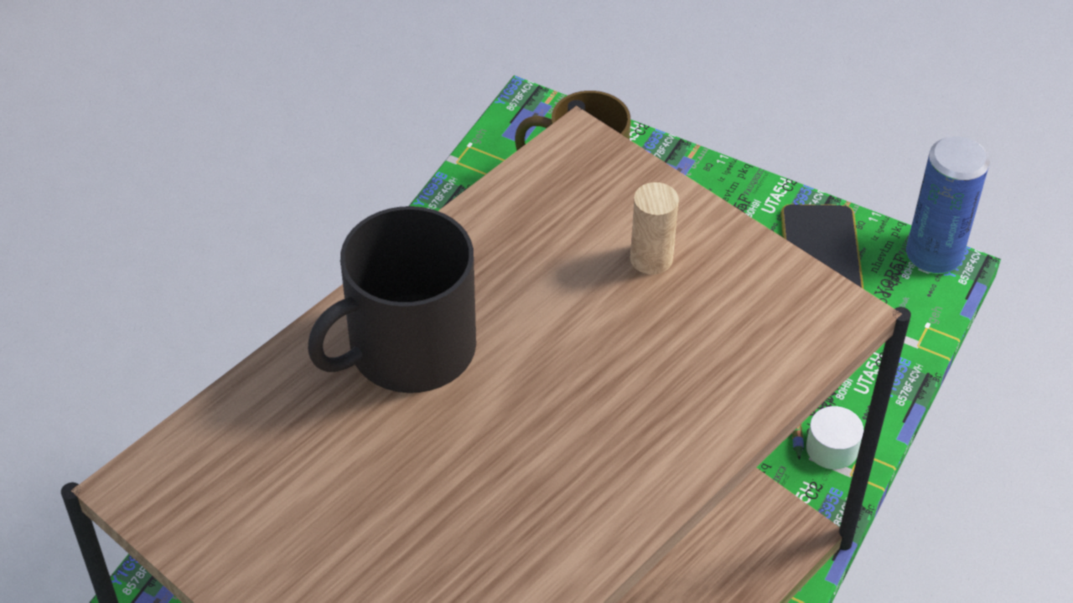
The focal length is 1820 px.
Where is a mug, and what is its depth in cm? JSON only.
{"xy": [404, 272], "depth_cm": 125.3}
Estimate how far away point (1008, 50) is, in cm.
315.7
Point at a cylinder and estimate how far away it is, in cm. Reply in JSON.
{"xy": [834, 437], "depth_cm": 152.8}
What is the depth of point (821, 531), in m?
1.483
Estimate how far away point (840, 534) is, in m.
1.480
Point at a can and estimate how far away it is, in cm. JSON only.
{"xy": [947, 204], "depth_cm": 161.1}
